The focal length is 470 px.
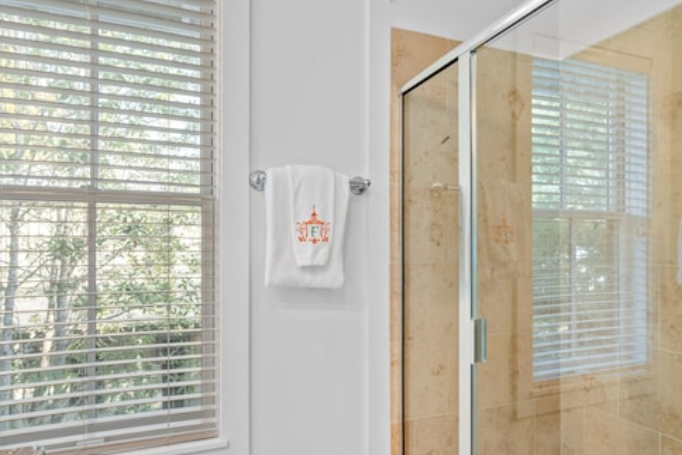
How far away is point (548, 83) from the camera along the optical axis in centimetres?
134

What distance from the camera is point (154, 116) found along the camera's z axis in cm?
140

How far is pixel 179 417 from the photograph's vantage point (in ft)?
4.65

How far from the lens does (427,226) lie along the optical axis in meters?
1.60

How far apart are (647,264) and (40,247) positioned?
160 cm

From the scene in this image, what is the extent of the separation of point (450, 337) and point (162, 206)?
988 millimetres

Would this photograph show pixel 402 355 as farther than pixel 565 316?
Yes

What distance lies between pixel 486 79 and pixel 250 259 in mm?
902

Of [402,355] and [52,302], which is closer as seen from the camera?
[52,302]

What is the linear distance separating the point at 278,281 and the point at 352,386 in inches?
18.5

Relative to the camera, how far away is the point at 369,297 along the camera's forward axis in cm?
164

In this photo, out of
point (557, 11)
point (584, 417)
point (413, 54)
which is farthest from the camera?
point (413, 54)

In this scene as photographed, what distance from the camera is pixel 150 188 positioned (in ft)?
4.62

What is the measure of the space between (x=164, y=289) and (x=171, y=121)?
0.51m

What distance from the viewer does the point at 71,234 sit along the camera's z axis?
131 centimetres

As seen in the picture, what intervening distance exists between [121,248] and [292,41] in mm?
848

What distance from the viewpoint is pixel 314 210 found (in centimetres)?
149

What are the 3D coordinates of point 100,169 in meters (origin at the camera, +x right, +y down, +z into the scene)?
(-0.69, -0.16, 1.36)

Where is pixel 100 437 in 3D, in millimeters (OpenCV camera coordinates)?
(-681, 596, 1292)

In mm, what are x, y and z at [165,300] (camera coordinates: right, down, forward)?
(-528, 222, 1397)

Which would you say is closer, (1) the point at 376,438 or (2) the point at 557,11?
(2) the point at 557,11

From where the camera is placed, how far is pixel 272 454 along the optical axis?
1.47 m

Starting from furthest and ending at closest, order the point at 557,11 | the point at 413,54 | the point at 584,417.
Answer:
1. the point at 413,54
2. the point at 584,417
3. the point at 557,11
